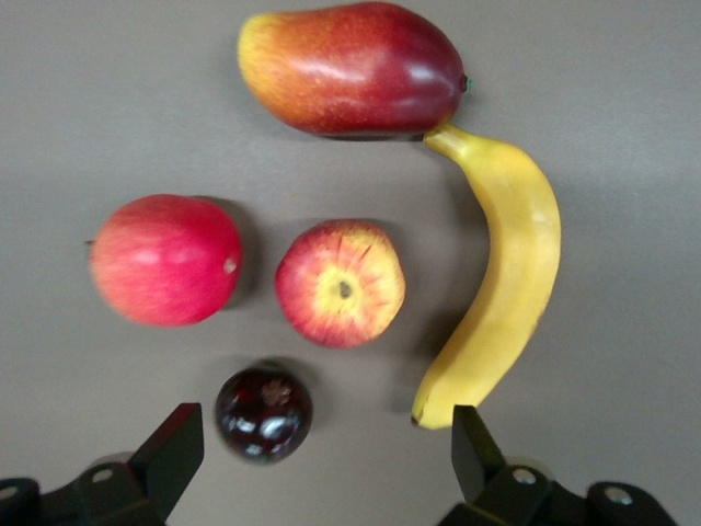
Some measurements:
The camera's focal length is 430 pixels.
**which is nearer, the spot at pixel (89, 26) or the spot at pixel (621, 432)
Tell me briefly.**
Should be the spot at pixel (89, 26).

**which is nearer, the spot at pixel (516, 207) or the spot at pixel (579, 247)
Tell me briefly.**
Should be the spot at pixel (516, 207).

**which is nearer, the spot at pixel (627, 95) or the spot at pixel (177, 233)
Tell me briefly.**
Should be the spot at pixel (177, 233).

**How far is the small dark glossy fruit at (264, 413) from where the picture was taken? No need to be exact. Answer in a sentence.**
The small dark glossy fruit at (264, 413) sits about 25 centimetres away.

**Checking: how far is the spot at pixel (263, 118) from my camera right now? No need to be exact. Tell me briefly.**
Depth: 26 centimetres.

